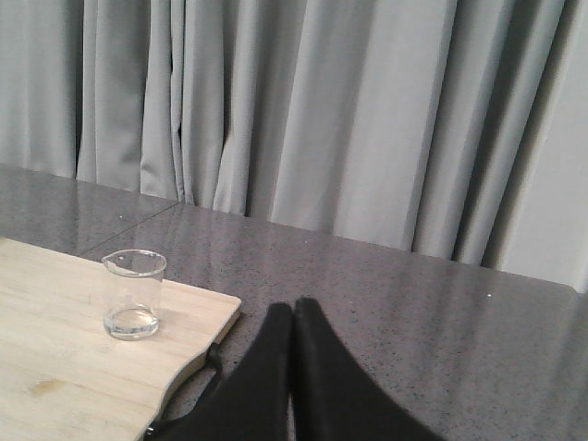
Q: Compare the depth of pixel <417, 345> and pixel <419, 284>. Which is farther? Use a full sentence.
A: Looking at pixel <417, 345> and pixel <419, 284>, the one further back is pixel <419, 284>.
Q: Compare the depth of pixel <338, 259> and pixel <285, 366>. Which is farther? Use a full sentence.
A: Looking at pixel <338, 259> and pixel <285, 366>, the one further back is pixel <338, 259>.
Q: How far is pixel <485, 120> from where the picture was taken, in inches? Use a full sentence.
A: The distance between the lens and pixel <485, 120> is 28.2 inches.
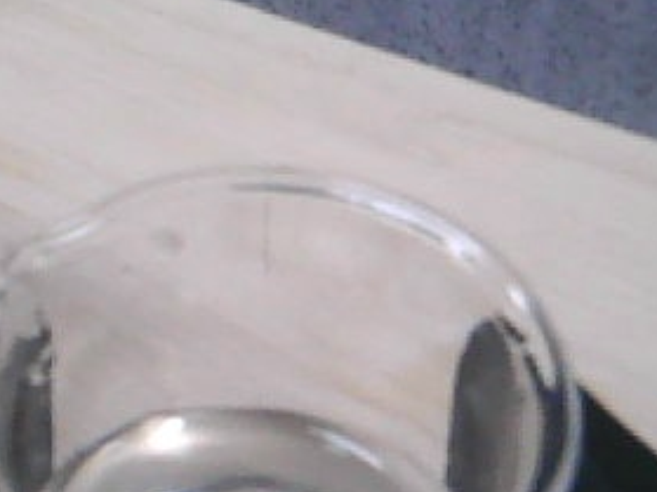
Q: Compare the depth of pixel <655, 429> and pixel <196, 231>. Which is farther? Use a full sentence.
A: Looking at pixel <655, 429> and pixel <196, 231>, the one further back is pixel <655, 429>.
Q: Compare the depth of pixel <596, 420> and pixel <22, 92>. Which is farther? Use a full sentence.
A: Looking at pixel <596, 420> and pixel <22, 92>, the one further back is pixel <22, 92>.
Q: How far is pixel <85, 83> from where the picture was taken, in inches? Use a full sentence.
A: The distance between the lens and pixel <85, 83> is 10.3 inches.
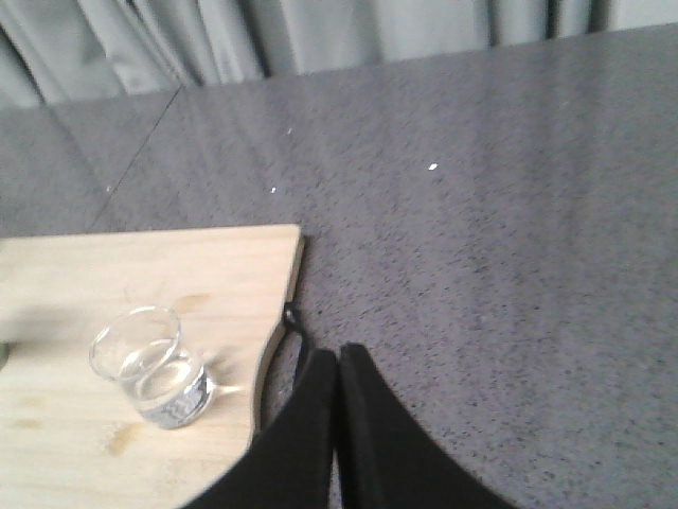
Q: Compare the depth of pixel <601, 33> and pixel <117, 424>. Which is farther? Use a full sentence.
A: Looking at pixel <601, 33> and pixel <117, 424>, the one further back is pixel <601, 33>.
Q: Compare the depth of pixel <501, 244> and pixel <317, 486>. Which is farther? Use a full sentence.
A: Looking at pixel <501, 244> and pixel <317, 486>, the one further back is pixel <501, 244>.
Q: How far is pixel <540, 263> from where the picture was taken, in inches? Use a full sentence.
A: The distance between the lens and pixel <540, 263> is 14.6 inches.
